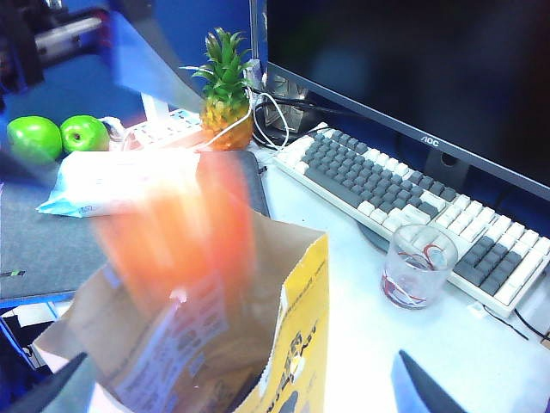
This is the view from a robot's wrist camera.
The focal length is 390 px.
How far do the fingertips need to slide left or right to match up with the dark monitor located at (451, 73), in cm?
About 19.6 centimeters right, I think.
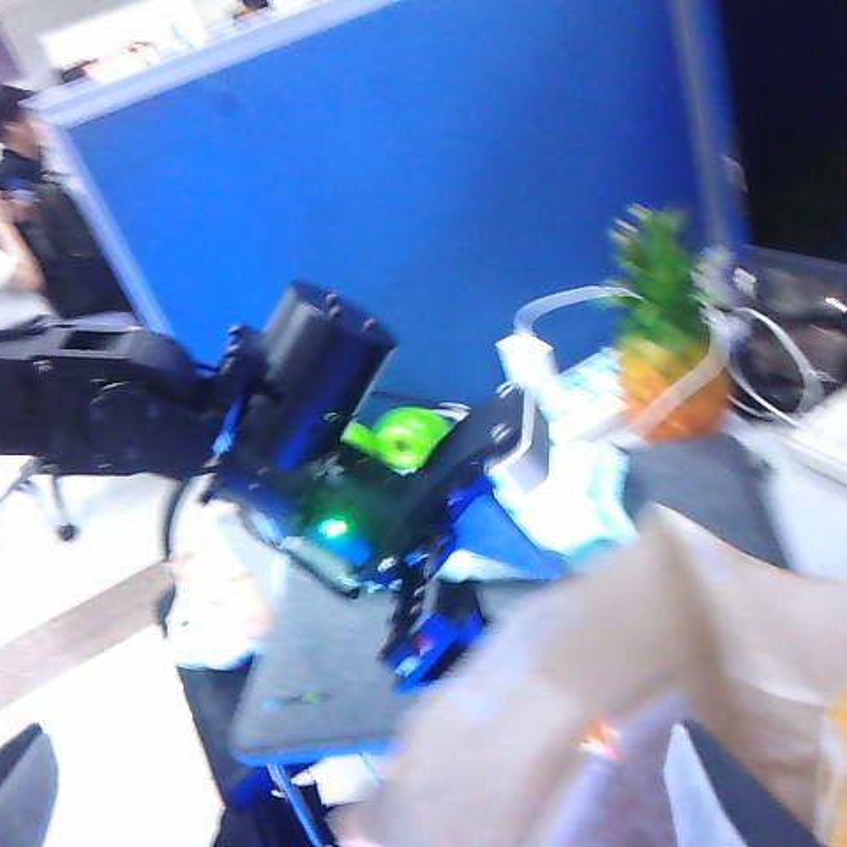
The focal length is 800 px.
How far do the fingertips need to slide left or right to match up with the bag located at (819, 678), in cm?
About 12.6 centimeters right, I think.
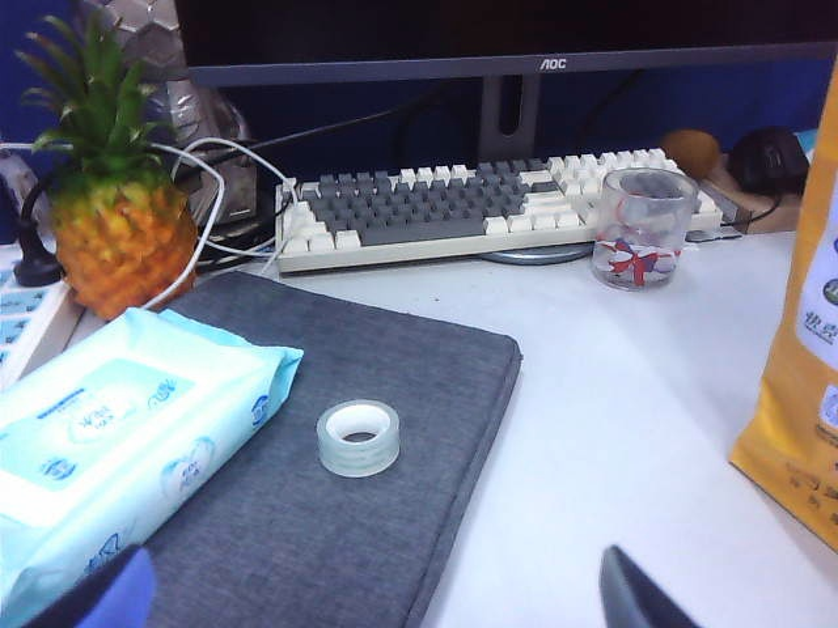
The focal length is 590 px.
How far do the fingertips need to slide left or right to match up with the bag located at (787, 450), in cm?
About 19.7 centimeters right, I think.
